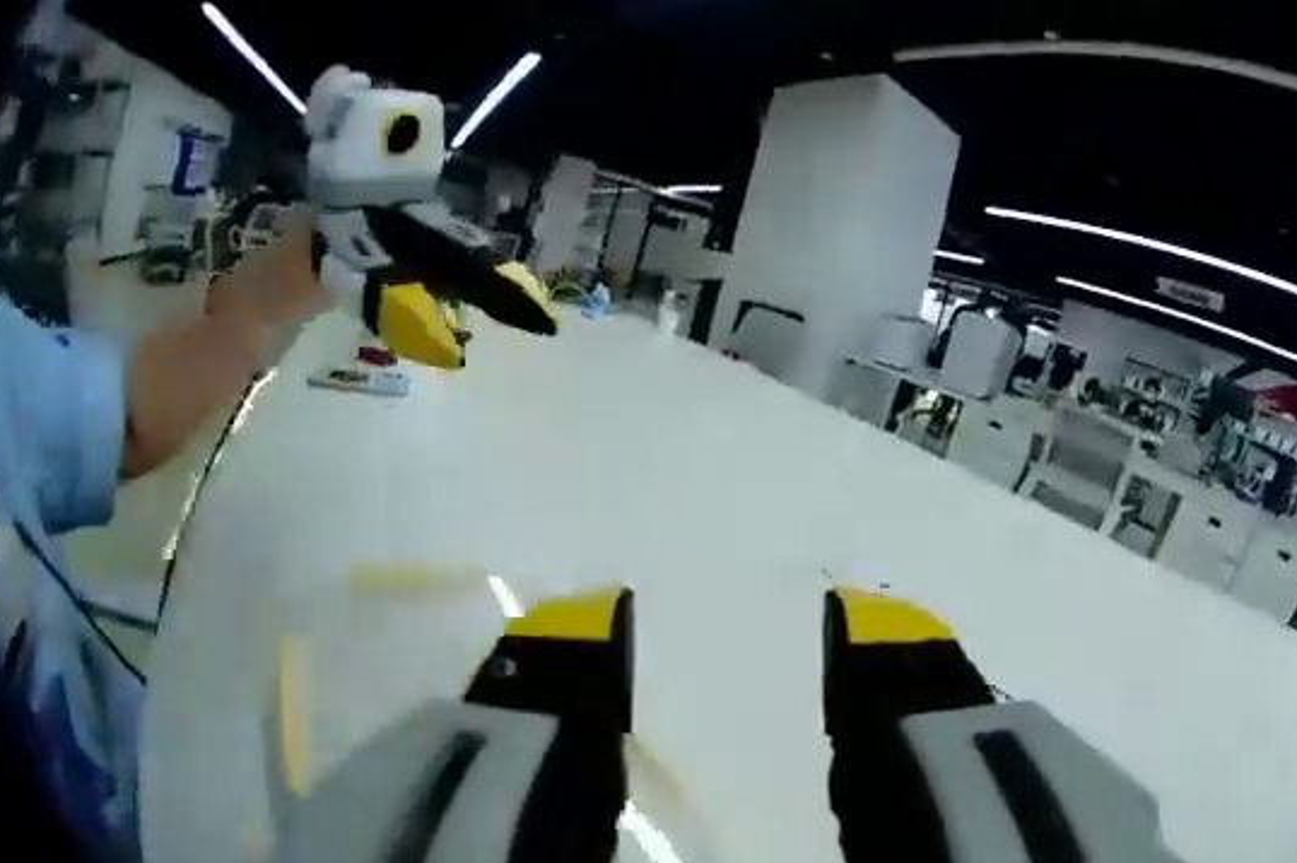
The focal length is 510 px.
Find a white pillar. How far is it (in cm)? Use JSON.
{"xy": [837, 227], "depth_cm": 292.8}
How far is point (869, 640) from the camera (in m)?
0.090
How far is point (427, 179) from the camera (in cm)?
24.3
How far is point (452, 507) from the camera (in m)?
0.406
